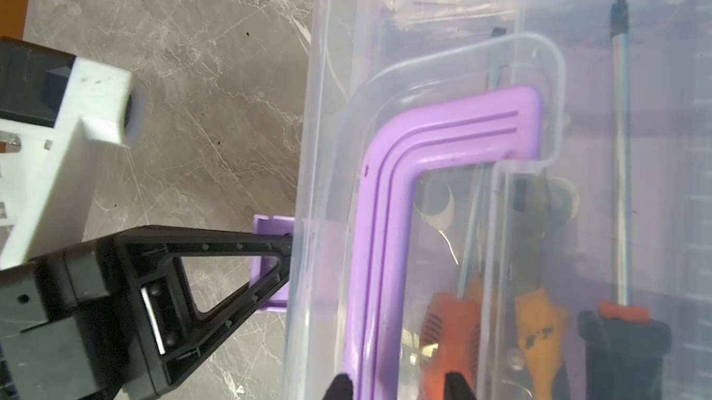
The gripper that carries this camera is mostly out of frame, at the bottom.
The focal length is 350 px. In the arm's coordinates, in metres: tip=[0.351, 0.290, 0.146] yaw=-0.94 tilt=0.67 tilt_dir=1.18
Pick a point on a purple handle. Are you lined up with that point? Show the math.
Purple handle: pixel (481, 129)
Spot straight below the gripper: (403, 381)
Gap right in the image ≈ 0.023 m
Gap up in the image ≈ 0.067 m
Image right, in the arm's axes = (cos(yaw), sin(yaw)) = (cos(-0.94), sin(-0.94)) = (0.590, -0.808)
Image up, in the arm's axes = (-sin(yaw), cos(yaw)) = (0.808, 0.590)
Move = gap right × image right + gap up × image up = 0.023 × (0.590, -0.808) + 0.067 × (0.808, 0.590) = (0.068, 0.021) m
Target = tip + move = (0.351, 0.290) + (0.068, 0.021) = (0.419, 0.311) m
Length of the move = √(0.068² + 0.021²) = 0.071 m
Lined up (within 0.02 m)? 0.071 ≥ 0.02, so no
